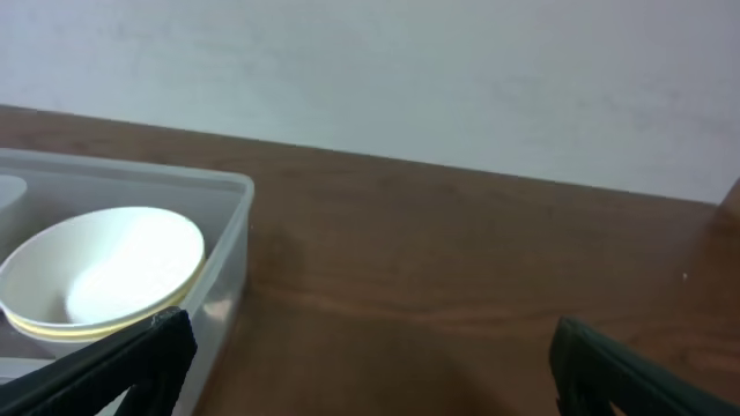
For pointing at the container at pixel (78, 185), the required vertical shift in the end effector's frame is down.
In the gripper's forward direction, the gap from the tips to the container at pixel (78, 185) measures 202 mm.
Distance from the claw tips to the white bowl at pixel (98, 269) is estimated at 262 mm.
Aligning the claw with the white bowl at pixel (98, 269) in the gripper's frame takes 196 mm left and 83 mm down.
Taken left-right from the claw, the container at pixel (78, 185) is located 231 mm left.
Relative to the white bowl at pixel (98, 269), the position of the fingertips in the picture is lower.
